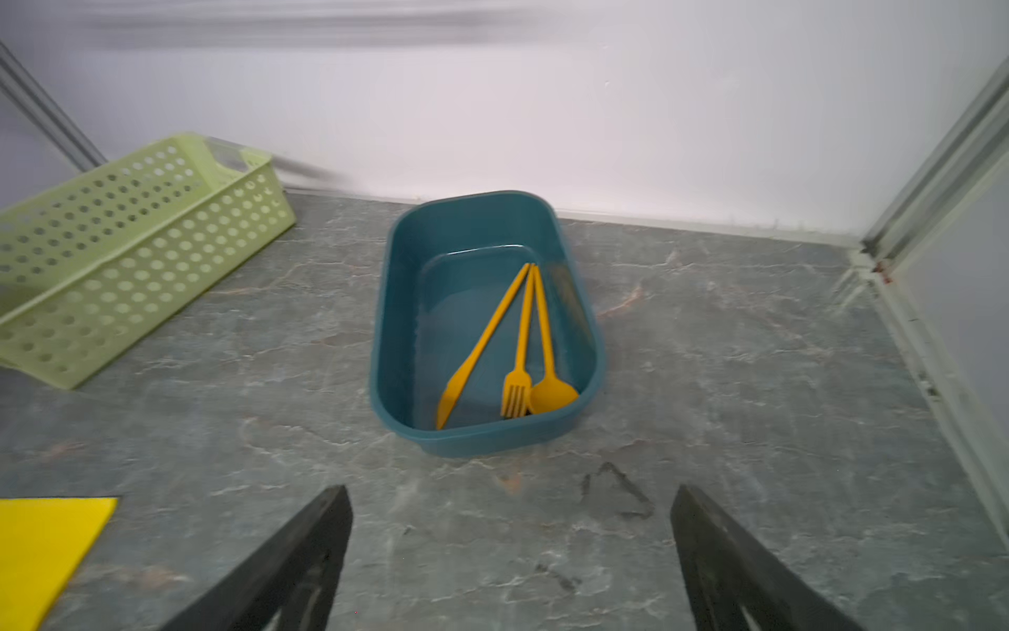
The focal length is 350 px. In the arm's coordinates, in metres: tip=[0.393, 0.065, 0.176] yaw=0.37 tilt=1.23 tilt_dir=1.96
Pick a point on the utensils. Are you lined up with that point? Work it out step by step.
Utensils: at (519, 350)
Spot straight below the gripper: (525, 594)
Error right in the picture ≈ 0.002 m
Error up in the picture ≈ 0.162 m
Picture right, in the arm's axes = (cos(yaw), sin(yaw)) = (cos(0.37), sin(0.37)) = (0.932, 0.362)
Picture up, in the arm's axes = (-sin(yaw), cos(yaw)) = (-0.362, 0.932)
Move = error right · picture right + error up · picture up = 0.002 · (0.932, 0.362) + 0.162 · (-0.362, 0.932) = (-0.057, 0.152) m
New position = tip + move = (0.393, 0.065) + (-0.057, 0.152) = (0.336, 0.217) m
Distance to move = √((-0.057)² + 0.152²) = 0.162 m
Lined up (within 0.02 m)? 0.162 ≥ 0.02, so no
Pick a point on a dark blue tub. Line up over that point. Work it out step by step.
Dark blue tub: at (382, 350)
Spot straight below the gripper: (525, 594)
Error right in the picture ≈ -0.099 m
Error up in the picture ≈ 0.132 m
Picture right, in the arm's axes = (cos(yaw), sin(yaw)) = (cos(0.37), sin(0.37)) = (0.932, 0.362)
Picture up, in the arm's axes = (-sin(yaw), cos(yaw)) = (-0.362, 0.932)
Move = error right · picture right + error up · picture up = -0.099 · (0.932, 0.362) + 0.132 · (-0.362, 0.932) = (-0.140, 0.087) m
New position = tip + move = (0.393, 0.065) + (-0.140, 0.087) = (0.253, 0.152) m
Distance to move = √((-0.140)² + 0.087²) = 0.165 m
Lined up before moving (within 0.02 m)? 0.165 ≥ 0.02, so no
